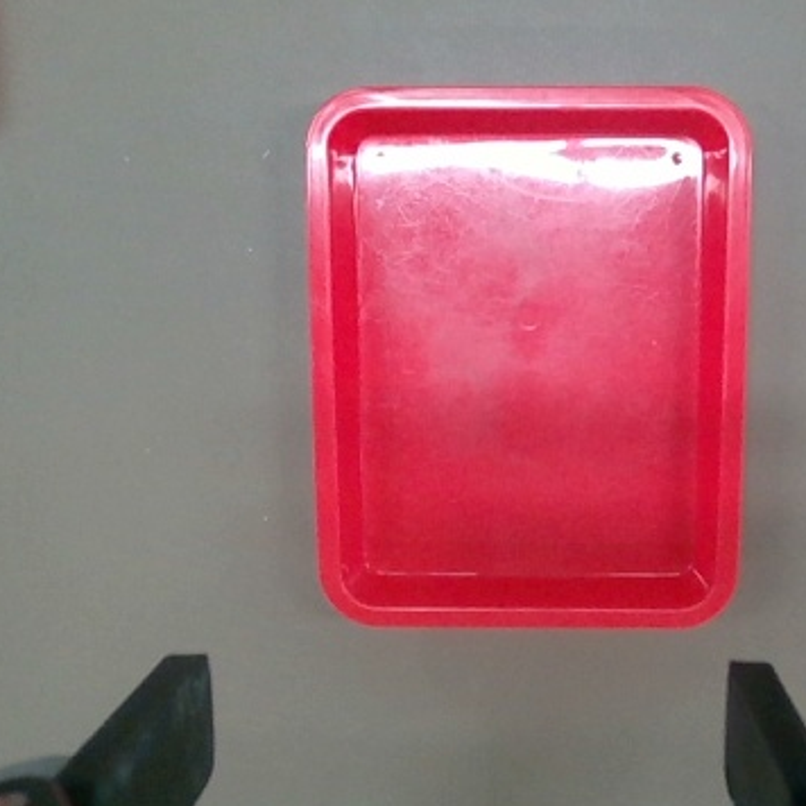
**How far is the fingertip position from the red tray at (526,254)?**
41.0 cm, roughly.

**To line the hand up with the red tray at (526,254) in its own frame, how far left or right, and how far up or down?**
Go 0.9 cm right and 8.1 cm up.

